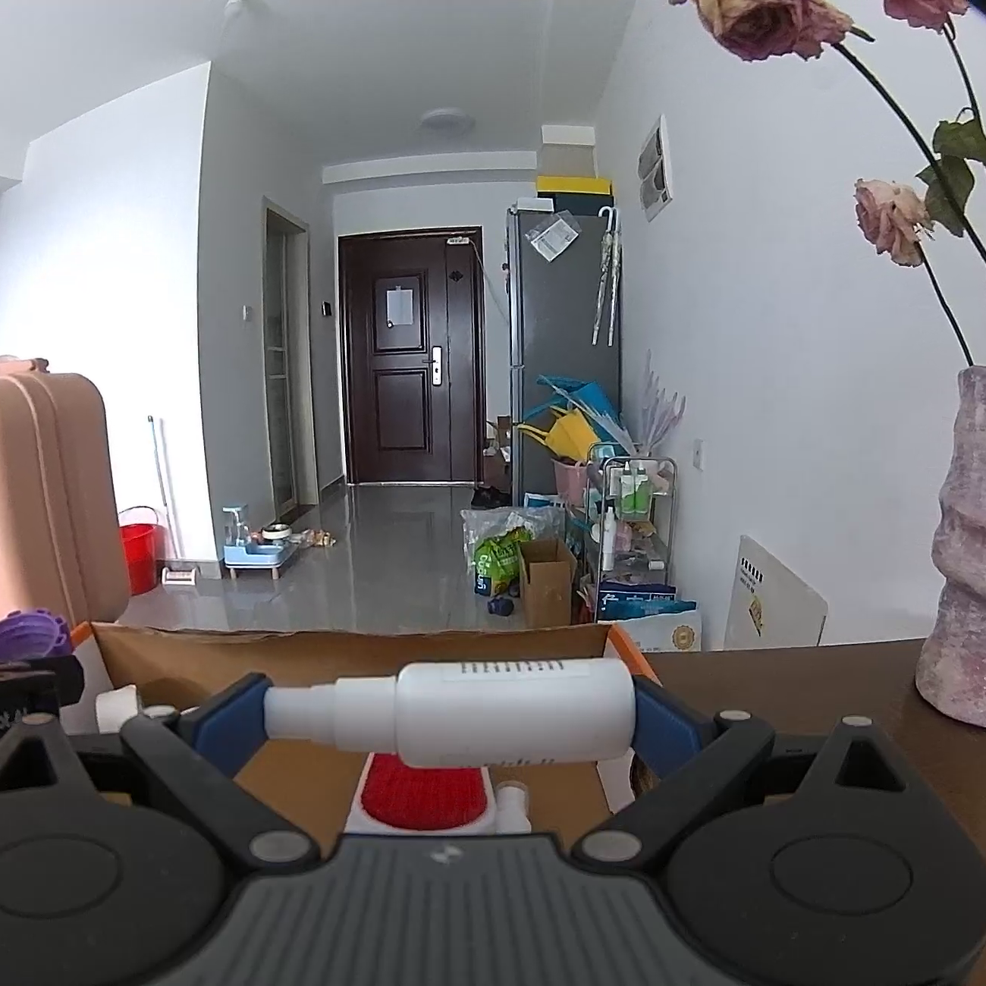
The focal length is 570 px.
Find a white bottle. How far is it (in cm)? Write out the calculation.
Location: (474, 714)
Opposite edges: (448, 663), (451, 766)
Apparent size = sqrt((451 - 448)^2 + (766 - 663)^2) = 103 px
True size: about 2.4 cm
Distance from the camera = focal length * true size / apparent size = 570 * 2.4 / 103 = 13.3 cm
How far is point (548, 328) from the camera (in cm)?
262.0
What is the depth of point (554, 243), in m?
2.463
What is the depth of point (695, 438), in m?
1.577
